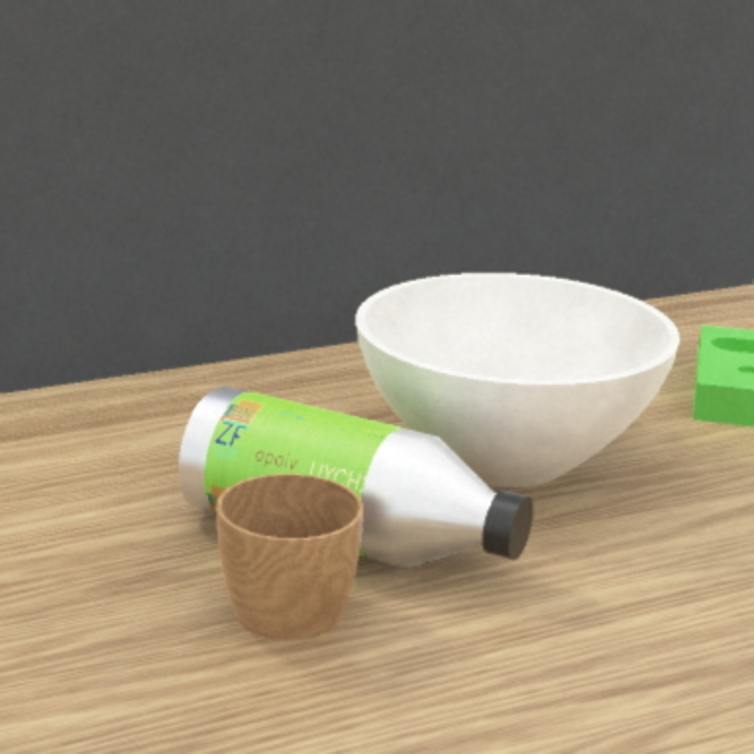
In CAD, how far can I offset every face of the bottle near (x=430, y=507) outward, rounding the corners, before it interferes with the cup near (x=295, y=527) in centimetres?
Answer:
1.0
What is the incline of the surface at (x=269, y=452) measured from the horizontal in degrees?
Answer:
53
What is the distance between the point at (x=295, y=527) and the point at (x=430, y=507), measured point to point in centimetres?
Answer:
6.3
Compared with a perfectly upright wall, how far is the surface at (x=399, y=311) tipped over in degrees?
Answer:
15
